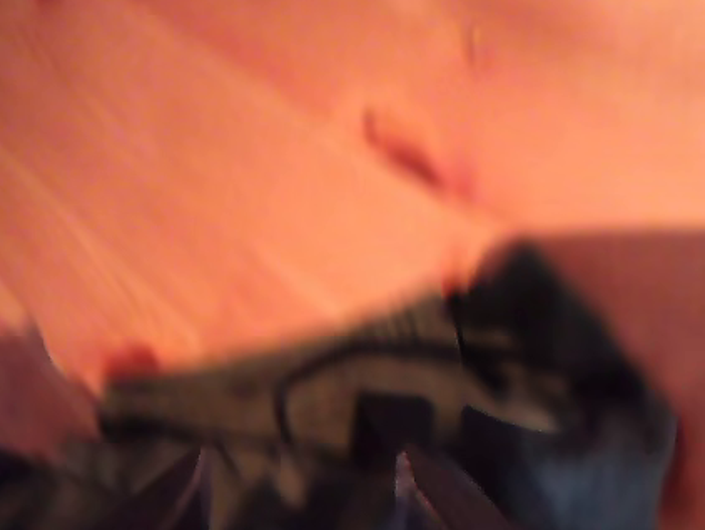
[request] Find the depth of the spot at pixel column 525, row 22. (Unit: inches)
[reply] 10.0in
[request] How far into the scene is the spot at pixel column 425, row 168, counting from the camera in inches?
[reply] 10.1in
[request] Distance of the spot at pixel column 37, row 320 from the lens in inches?
[reply] 13.0in
[request] Depth-wise, which is further back, the spot at pixel column 570, row 345 or the spot at pixel column 72, row 178?
[reply] the spot at pixel column 72, row 178
[request] Camera distance of the spot at pixel column 60, row 402 in inches?
[reply] 12.2in
[request] Range to the spot at pixel column 403, row 62 in inches?
[reply] 10.7in
[request] Straight-line distance, the spot at pixel column 37, row 320 to the spot at pixel column 525, row 22 in inches?
[reply] 9.2in
